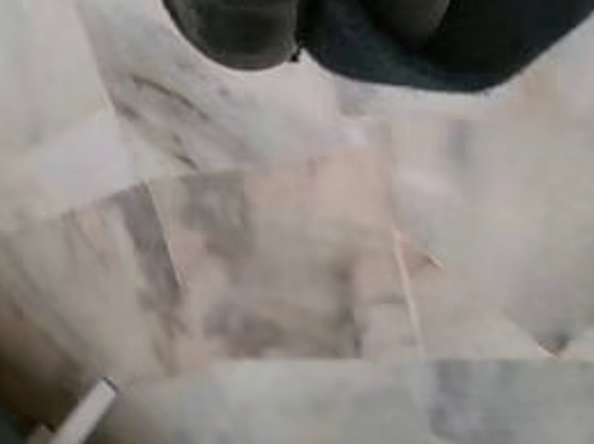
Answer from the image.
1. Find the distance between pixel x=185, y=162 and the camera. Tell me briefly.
About 1.107 m from the camera.
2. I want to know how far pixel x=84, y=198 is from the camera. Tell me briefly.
1.222 m or so.
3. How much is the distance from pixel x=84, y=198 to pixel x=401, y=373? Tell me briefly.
Just about 0.468 m.
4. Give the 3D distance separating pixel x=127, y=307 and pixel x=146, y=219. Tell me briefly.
approx 0.180 m
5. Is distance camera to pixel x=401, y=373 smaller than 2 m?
yep
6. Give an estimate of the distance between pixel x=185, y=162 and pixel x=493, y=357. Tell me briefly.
Close to 0.423 m.
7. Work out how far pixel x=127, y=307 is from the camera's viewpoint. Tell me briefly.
Depth: 1.318 m.
